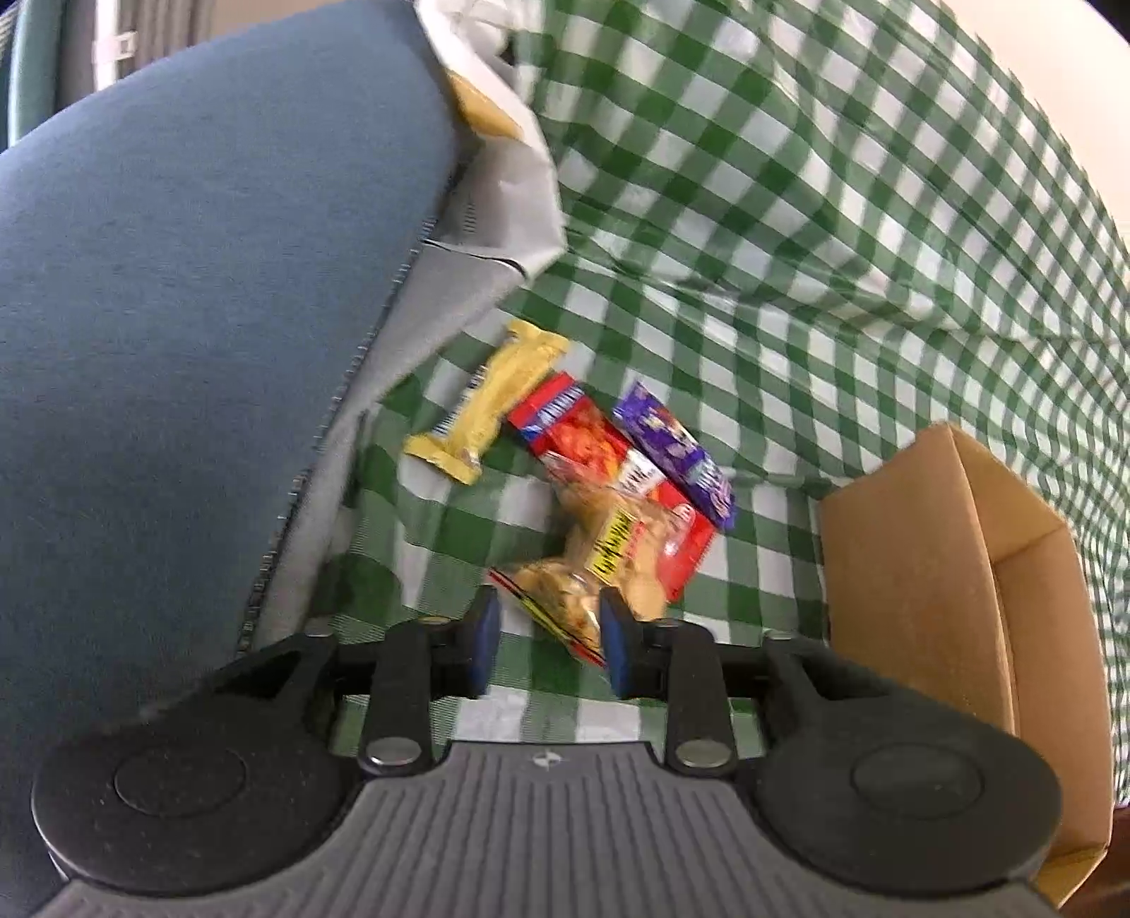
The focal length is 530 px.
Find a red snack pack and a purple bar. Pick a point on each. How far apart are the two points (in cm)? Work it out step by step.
Red snack pack: pixel (601, 440), depth ≈ 31.3 cm
Purple bar: pixel (677, 452), depth ≈ 30.4 cm
Offset across the image ≈ 4.5 cm
Depth offset = 31.3 − 30.4 = 0.9 cm
Straight-line distance = √(offset across the image² + depth offset²) = √(4.5² + 0.9²) = 4.6 cm
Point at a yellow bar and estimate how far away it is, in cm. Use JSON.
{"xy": [494, 402], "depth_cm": 28.7}
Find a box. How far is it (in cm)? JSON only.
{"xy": [918, 565], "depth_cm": 26.4}
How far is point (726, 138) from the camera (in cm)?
35.3
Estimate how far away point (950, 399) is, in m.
0.500
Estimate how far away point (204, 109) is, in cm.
11.9
